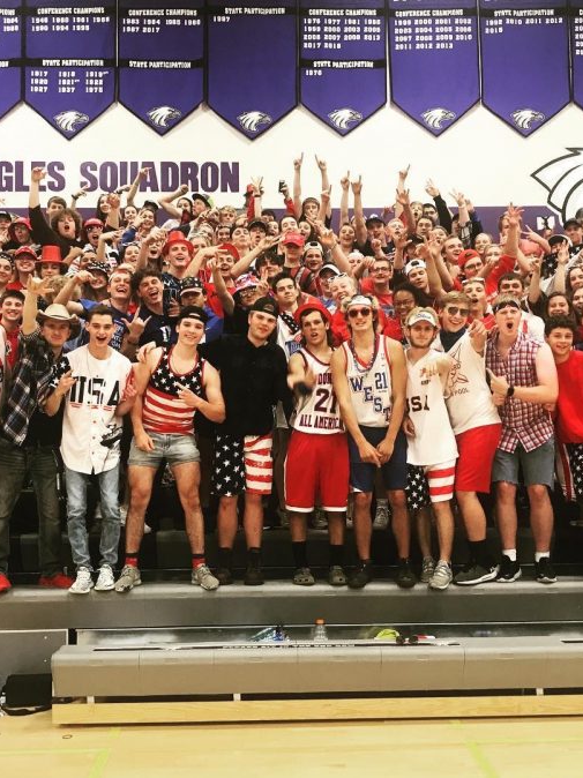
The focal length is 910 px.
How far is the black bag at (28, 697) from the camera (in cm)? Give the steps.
Endpoints: (0, 697), (52, 697)
True size ≈ 29.7 cm
Apparent size = 52 − 0 = 52 px
Depth = focal length × true size / apparent size = 910 × 29.7 / 52 = 519.8 cm
